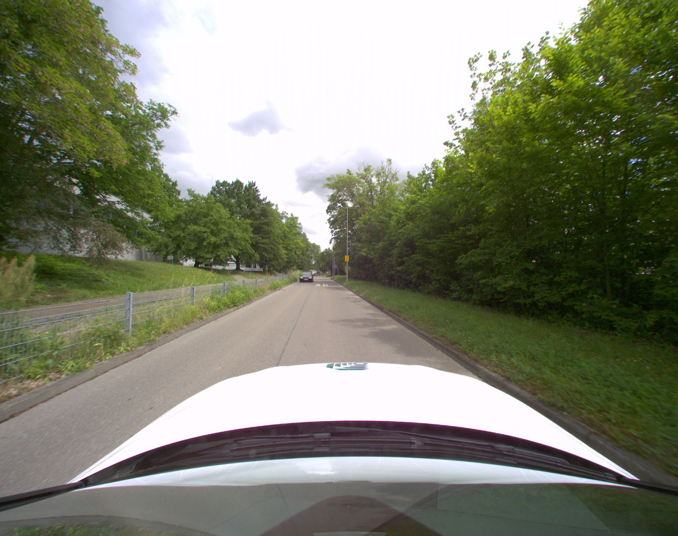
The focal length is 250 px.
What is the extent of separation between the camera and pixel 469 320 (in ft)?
18.4

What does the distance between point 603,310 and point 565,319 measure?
1.29 meters

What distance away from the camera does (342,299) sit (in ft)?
42.7

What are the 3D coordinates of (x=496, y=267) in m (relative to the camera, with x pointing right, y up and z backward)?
(4.27, -0.04, -7.10)

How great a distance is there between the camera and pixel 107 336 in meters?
4.48

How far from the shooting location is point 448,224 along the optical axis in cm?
1048

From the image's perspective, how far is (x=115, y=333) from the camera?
449 centimetres

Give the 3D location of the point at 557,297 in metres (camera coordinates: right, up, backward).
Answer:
(4.57, -0.65, -5.42)

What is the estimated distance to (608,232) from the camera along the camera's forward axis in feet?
17.4

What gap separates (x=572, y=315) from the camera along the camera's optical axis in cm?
562

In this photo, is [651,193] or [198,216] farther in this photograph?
[198,216]

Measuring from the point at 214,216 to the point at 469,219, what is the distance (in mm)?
34277

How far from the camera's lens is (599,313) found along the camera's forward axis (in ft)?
15.7

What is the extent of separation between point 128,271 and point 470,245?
2130cm

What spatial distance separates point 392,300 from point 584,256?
5730 mm

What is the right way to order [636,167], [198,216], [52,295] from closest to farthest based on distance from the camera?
[636,167]
[52,295]
[198,216]

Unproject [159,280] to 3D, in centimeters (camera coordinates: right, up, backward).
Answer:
(-1336, -100, -1838)

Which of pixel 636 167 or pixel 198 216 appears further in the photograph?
pixel 198 216

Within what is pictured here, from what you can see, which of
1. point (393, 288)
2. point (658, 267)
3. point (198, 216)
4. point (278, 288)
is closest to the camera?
point (658, 267)

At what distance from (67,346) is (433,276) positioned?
10903mm

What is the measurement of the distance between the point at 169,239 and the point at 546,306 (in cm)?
3906

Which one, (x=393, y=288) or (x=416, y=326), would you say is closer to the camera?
(x=416, y=326)

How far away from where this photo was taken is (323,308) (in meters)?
10.0
